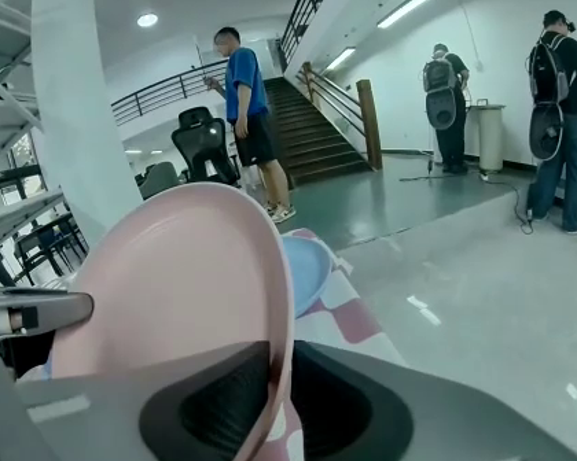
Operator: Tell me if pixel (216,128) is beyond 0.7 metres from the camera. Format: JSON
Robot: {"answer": true}
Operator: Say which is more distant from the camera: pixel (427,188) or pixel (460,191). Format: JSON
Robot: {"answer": "pixel (427,188)"}
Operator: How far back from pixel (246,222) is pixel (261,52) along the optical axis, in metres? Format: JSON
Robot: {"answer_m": 4.92}
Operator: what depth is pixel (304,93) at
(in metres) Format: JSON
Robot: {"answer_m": 4.46}
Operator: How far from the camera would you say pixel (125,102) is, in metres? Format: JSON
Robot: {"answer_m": 4.52}
